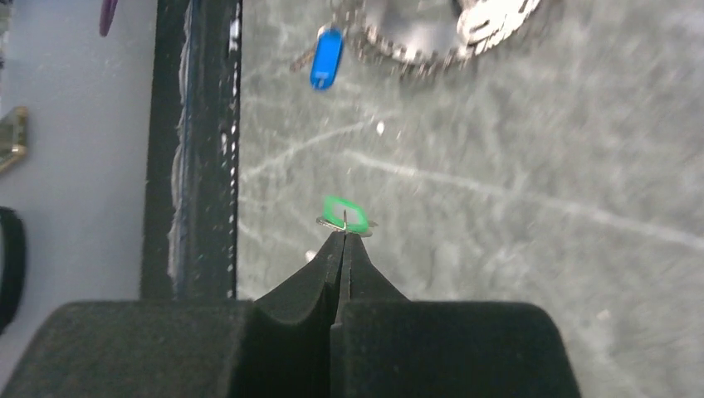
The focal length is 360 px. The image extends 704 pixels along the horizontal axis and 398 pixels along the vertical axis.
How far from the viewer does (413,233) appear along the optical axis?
234mm

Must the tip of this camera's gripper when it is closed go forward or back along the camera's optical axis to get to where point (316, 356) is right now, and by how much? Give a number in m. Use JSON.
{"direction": "back", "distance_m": 0.096}

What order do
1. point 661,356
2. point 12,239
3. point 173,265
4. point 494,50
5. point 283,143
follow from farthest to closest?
point 12,239
point 173,265
point 283,143
point 494,50
point 661,356

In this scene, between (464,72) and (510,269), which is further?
(464,72)

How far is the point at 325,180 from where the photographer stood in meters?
0.27

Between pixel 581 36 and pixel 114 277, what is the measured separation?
17.47 inches

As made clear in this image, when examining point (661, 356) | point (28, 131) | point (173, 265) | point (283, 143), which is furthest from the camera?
point (28, 131)

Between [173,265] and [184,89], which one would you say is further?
[184,89]

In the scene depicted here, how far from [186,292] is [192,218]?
65 millimetres

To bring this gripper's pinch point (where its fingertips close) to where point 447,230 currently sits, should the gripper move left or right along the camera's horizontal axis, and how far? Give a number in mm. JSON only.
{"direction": "right", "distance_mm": 61}

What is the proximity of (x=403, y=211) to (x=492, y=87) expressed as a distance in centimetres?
9.6

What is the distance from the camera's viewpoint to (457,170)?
22.7cm

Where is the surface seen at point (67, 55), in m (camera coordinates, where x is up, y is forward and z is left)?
(0.192, 0.480, 0.392)

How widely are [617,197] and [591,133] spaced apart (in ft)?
0.12

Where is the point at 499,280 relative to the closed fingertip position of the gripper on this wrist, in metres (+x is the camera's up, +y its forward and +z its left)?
(-0.030, 0.058, -0.087)

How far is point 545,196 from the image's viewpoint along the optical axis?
203 mm

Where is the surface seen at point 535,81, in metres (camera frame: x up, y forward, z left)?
(0.069, 0.215, -0.106)

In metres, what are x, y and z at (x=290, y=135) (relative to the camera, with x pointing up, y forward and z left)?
(0.050, 0.292, 0.055)

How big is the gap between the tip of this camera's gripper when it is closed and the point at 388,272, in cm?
9.7

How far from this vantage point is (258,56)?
0.32 meters

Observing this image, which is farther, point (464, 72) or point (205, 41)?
point (205, 41)

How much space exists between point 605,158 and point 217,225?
0.29 m

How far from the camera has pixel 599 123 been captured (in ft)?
0.65

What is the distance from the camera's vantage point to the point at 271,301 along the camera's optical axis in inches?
3.07

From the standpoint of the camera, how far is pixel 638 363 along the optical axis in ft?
0.57

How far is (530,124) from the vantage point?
21.2cm

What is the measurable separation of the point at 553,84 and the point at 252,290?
0.25 meters
